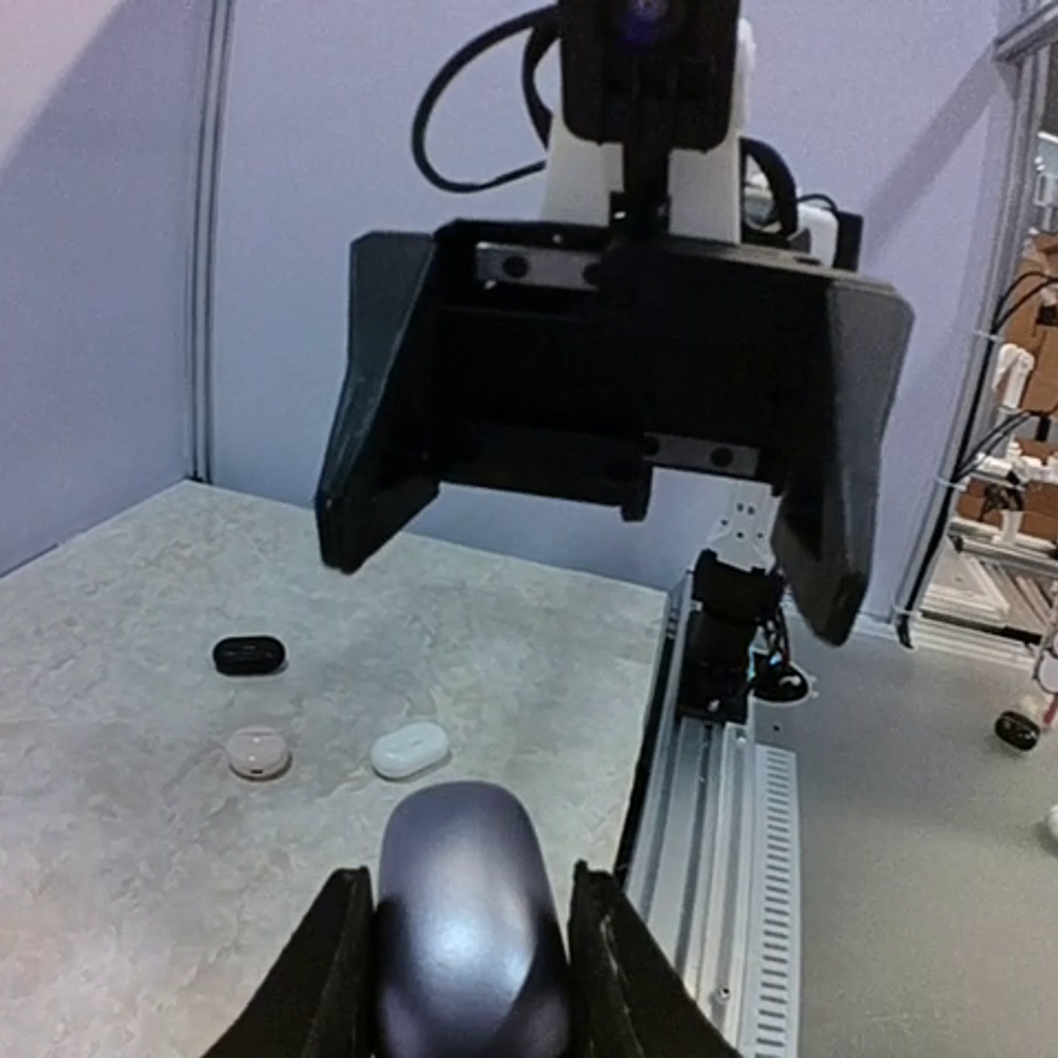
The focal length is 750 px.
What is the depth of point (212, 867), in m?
0.448
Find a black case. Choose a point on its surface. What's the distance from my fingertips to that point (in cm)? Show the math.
Where the fingertips would meet: pixel (472, 907), depth: about 9.3 cm
Black case: pixel (252, 653), depth: about 65.8 cm
Forward = object depth - fingertip depth = 65.8 - 9.3 = 56.5 cm
Right of the fingertips: about -19.8 cm
Down from the fingertips: about 7.1 cm
Total distance = sqrt(forward^2 + right^2 + down^2) = sqrt(56.5^2 + (-19.8)^2 + 7.1^2) = 60.3 cm
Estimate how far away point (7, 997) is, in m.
0.319
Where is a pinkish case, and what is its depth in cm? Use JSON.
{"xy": [261, 752], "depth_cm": 54.1}
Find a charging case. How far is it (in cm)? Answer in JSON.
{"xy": [470, 913], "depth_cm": 8.6}
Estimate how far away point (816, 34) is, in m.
0.661
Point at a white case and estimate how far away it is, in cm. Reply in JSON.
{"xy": [411, 748], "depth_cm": 56.4}
